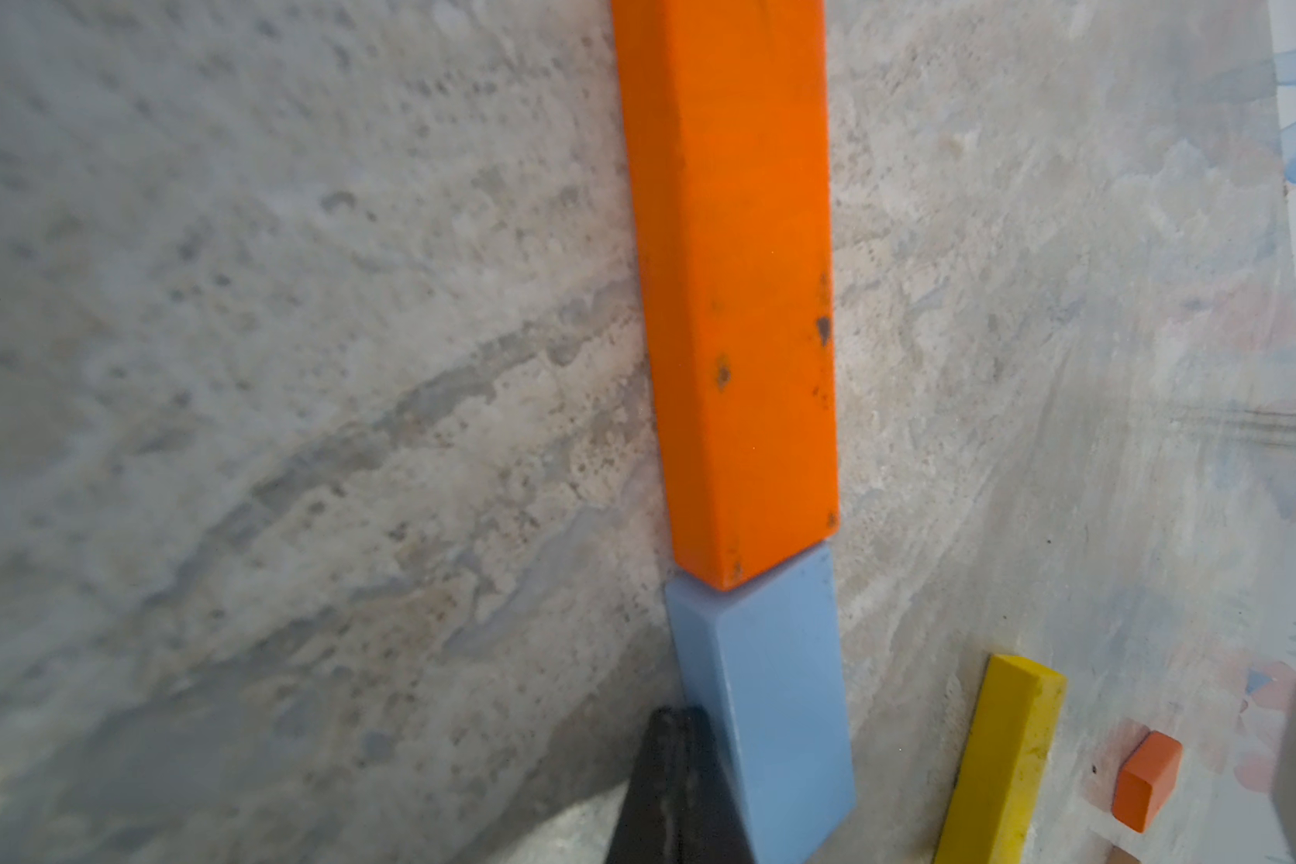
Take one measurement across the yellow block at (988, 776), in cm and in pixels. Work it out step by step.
Real size ≈ 2.9 cm
Endpoints: (959, 768), (1040, 790)
Apparent size = √((1040 − 959)² + (790 − 768)²) = 84 px
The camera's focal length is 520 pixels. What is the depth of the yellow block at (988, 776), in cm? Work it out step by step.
Distance = focal length × real size ÷ apparent size = 520 × 2.9 ÷ 84 = 18.0 cm
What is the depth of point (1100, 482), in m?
0.213
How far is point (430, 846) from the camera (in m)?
0.076
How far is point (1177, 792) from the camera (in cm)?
41.0
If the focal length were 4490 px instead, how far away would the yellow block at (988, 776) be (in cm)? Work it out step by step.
Distance = focal length × real size ÷ apparent size = 4490 × 2.9 ÷ 84 = 155.0 cm
